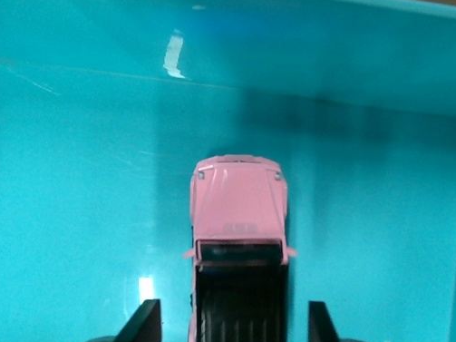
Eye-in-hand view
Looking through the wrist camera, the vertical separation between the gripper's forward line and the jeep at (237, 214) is 4.3 centimeters up.
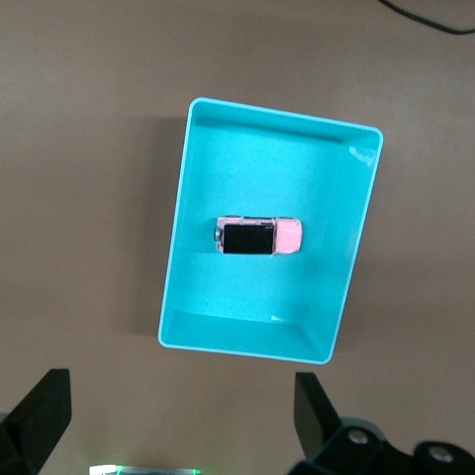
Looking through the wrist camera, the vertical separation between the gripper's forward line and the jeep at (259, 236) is 2.0 centimeters up.
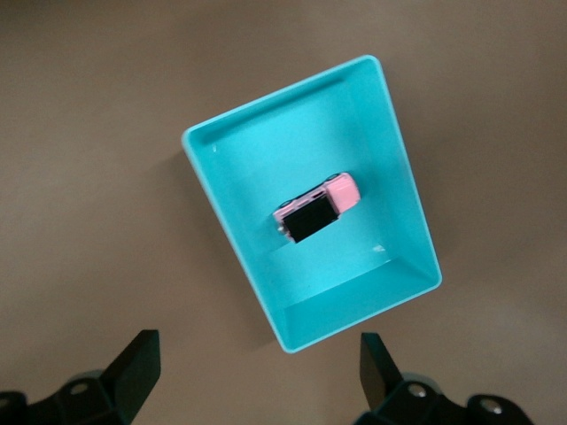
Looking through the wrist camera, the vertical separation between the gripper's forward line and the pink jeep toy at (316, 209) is 2.9 centimeters up.
